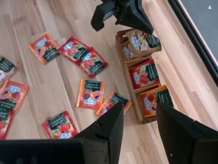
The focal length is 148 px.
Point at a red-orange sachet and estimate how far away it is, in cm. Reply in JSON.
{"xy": [146, 72], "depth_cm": 38.9}
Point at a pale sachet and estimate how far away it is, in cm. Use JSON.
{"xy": [145, 41], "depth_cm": 35.6}
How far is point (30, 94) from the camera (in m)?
0.39
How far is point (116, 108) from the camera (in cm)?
9.2
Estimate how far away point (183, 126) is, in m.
0.07
